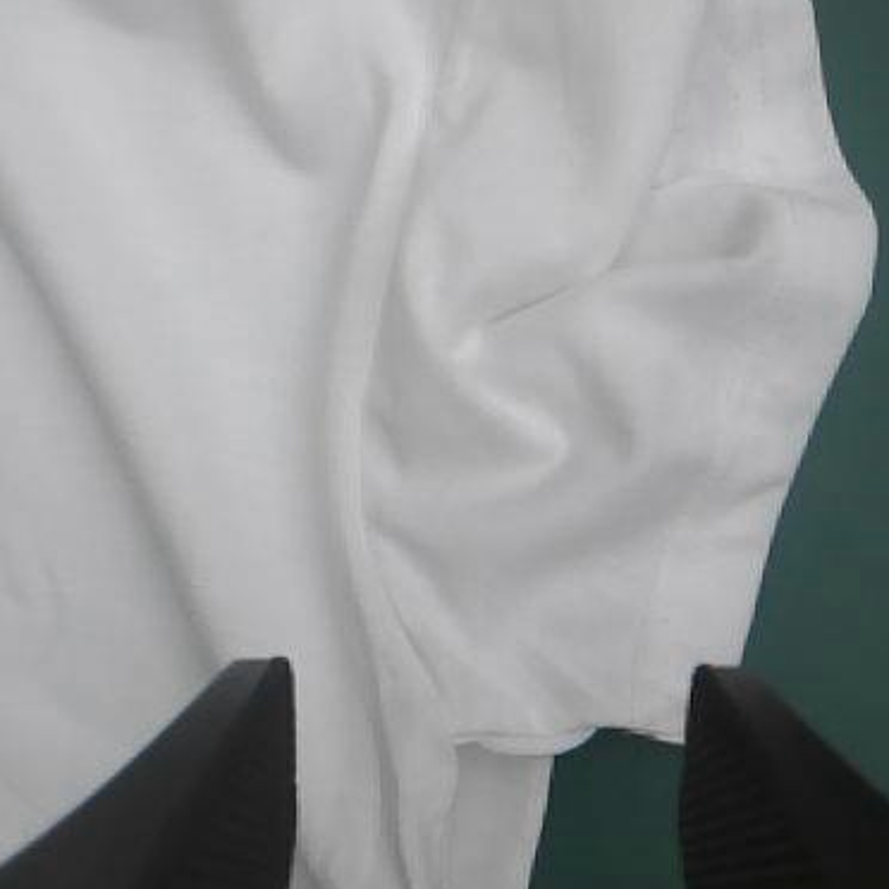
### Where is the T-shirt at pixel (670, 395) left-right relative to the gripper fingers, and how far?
right by 4.1 centimeters

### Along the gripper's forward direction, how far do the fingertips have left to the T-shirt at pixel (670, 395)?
about 14.3 centimeters

